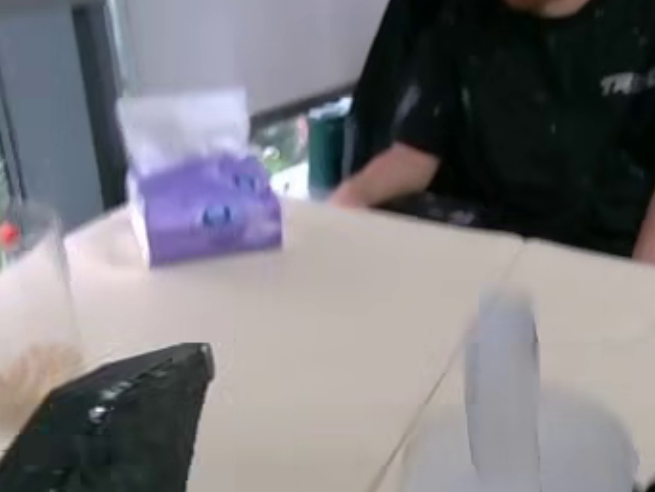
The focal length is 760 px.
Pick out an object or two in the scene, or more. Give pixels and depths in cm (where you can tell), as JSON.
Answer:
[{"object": "person", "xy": [571, 83], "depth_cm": 106.3}, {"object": "plunger stem", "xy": [502, 387]}]

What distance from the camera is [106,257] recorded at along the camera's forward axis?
26.27 inches

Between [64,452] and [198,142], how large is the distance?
1.942 feet

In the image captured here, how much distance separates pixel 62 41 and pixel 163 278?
0.39 m

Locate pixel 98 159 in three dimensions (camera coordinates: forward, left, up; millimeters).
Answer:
(937, 266, 99)

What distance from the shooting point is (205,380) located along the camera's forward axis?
0.338ft

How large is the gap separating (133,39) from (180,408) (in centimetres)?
88.7

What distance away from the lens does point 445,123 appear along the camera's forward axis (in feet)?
3.84

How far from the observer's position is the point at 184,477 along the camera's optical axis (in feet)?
0.30

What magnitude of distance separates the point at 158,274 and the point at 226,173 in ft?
0.33

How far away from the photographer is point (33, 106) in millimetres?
916

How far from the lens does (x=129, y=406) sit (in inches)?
3.05

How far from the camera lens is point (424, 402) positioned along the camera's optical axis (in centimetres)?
47.3

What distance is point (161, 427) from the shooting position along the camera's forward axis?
0.281 ft

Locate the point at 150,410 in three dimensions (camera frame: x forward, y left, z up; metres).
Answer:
(0.083, 0.019, -0.018)
